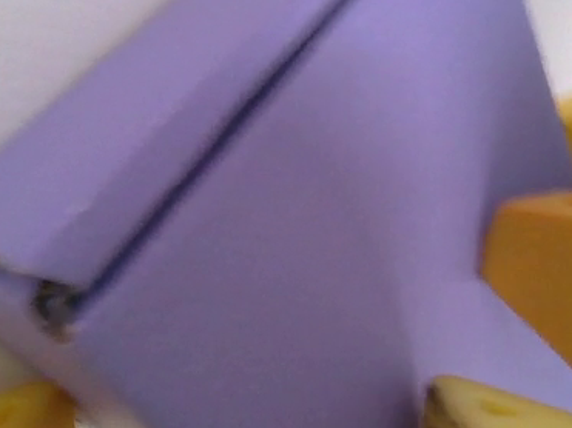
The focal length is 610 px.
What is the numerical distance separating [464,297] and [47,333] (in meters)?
0.077

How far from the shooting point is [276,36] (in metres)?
0.076

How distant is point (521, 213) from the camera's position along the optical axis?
4.44 inches

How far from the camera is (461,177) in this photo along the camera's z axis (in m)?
0.108

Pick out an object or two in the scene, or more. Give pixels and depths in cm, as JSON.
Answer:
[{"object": "paper box", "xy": [276, 217], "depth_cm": 7.8}]

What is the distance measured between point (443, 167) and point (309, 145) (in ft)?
0.108

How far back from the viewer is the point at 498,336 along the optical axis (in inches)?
4.86

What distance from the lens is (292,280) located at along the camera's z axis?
0.081 metres

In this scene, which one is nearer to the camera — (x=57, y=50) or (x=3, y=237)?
(x=3, y=237)

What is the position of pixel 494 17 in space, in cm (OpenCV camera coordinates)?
(3.7, -3.5, 10.9)

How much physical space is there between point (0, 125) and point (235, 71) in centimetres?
3.8

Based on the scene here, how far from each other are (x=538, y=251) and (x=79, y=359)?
0.083 meters

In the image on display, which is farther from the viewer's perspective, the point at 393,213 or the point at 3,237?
the point at 393,213

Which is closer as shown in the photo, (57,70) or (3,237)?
(3,237)

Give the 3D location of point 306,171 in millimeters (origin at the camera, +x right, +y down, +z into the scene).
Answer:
(3, -6, 81)

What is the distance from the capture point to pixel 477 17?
10.5 centimetres

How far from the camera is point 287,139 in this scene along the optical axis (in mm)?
78

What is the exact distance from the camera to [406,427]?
0.102 metres
